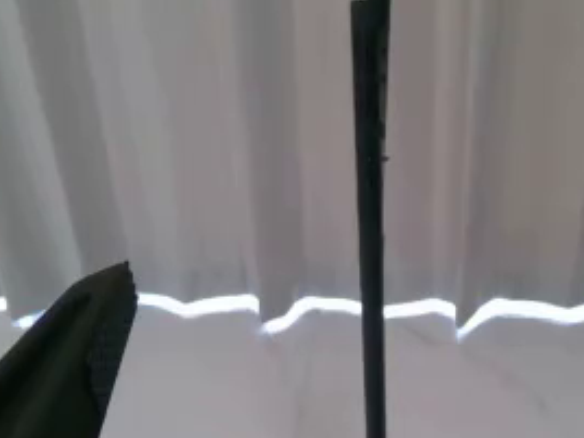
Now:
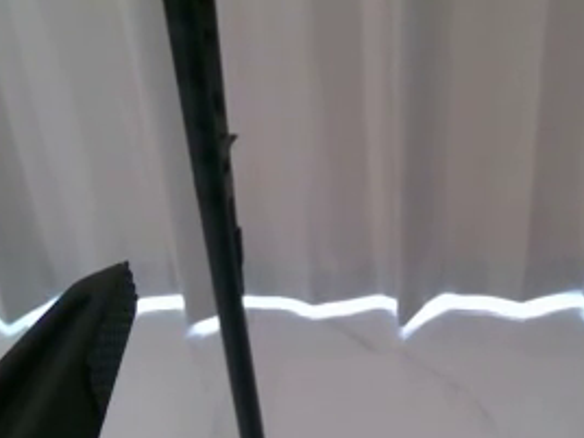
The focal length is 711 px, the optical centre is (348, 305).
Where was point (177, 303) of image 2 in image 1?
[249, 302]
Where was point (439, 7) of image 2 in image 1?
[509, 40]
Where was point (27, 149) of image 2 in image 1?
[122, 157]
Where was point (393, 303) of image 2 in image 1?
[450, 307]
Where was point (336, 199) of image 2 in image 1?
[404, 209]
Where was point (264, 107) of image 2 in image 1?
[345, 125]
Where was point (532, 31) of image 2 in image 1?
out of view
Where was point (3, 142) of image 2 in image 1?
[101, 151]
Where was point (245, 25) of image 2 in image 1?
[333, 51]
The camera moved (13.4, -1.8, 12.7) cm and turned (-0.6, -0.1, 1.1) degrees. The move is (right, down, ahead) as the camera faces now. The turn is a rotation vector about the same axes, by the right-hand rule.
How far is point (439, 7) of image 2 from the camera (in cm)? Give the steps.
Same point in image 1: (509, 40)
Lens distortion: small
With the camera's turn undone = (509, 40) rotated by (0.6, 0.1, -1.1) degrees = (506, 28)
Shift in x = 506 - 439 = 67 px
Pixels from centre = 506 - 348 = 158 px
Depth = (focal length × move right - pixels from centre × move ahead) / shift = (711 × 13.4 - 158 × 12.7) / 67 = (9527.4 - 2006.6) / 67 = 7520.8 / 67 = 112.3 cm
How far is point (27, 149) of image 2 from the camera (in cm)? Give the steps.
Same point in image 1: (122, 157)
Lens distortion: small
With the camera's turn undone = (122, 157) rotated by (0.6, 0.1, -1.1) degrees = (120, 154)
Shift in x = 120 - 27 = 93 px
Pixels from centre = 120 - 348 = -228 px
Depth = (focal length × move right - pixels from centre × move ahead) / shift = (711 × 13.4 - (-228) × 12.7) / 93 = (9527.4 - (-2895.6)) / 93 = 12423 / 93 = 133.6 cm
